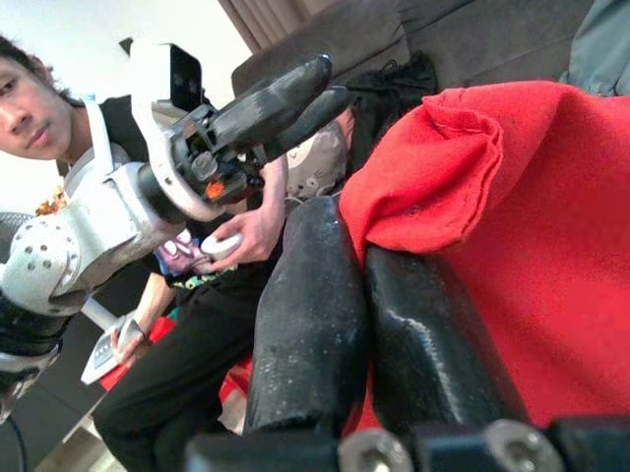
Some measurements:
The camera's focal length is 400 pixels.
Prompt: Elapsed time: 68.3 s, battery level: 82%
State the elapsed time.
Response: The elapsed time is 68.3 s.

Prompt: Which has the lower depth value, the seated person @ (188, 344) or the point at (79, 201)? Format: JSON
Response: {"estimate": "point at (79, 201)"}

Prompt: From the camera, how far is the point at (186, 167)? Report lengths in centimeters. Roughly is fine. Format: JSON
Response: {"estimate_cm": 25}

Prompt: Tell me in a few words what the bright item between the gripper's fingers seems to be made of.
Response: Soft woven fabric

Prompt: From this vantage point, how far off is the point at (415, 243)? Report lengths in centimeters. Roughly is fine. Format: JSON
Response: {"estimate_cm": 6}

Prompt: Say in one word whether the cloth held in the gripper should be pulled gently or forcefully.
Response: Gently

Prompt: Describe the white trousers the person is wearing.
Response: The person's trousers are black, not white.

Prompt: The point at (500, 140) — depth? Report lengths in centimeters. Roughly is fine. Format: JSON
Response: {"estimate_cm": 6}

